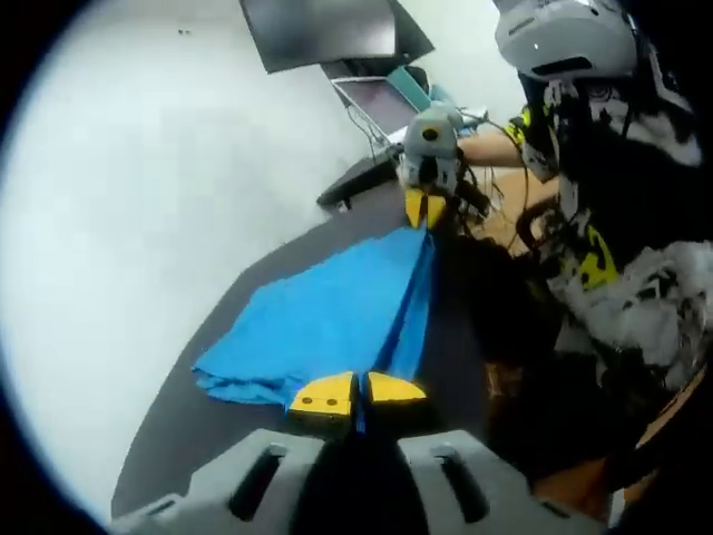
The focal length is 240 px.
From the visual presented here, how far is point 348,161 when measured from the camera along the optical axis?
1.945 meters

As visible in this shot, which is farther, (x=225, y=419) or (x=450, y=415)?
(x=225, y=419)

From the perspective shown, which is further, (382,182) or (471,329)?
(382,182)

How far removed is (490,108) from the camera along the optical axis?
1549mm

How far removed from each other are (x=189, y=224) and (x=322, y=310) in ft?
2.223

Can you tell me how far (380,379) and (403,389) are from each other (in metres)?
0.014

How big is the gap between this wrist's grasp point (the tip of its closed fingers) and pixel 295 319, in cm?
16.5

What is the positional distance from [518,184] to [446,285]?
2.046m

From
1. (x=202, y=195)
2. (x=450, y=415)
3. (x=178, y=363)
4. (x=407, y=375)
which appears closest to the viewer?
(x=450, y=415)

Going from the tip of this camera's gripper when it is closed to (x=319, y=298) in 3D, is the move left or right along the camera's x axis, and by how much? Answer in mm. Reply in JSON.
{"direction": "left", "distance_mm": 48}

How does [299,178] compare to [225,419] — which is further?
[299,178]

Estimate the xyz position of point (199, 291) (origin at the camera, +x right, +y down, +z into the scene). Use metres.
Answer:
(-0.507, 0.076, 0.616)

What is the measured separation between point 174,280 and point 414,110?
3.189 ft

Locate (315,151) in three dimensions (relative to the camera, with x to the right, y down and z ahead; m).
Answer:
(-0.319, -0.826, 1.511)

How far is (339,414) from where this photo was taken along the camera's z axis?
0.242ft

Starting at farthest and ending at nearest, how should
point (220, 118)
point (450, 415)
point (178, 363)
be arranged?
point (220, 118), point (178, 363), point (450, 415)

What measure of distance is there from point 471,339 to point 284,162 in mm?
1313

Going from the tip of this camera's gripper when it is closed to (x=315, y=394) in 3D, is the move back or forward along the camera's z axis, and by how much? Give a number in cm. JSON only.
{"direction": "back", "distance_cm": 3.8}

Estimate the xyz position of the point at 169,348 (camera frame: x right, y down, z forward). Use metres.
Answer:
(-0.532, 0.225, 0.467)

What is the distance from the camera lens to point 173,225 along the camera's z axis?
1.870 ft

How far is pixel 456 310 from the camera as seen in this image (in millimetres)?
186

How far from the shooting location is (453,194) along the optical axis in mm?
289

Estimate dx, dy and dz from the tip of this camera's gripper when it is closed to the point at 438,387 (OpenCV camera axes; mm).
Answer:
(54, 29, 11)

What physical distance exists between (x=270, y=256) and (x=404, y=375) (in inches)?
25.60

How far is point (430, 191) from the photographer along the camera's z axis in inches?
11.71

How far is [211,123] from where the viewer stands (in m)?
0.756

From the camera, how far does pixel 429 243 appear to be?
0.261m
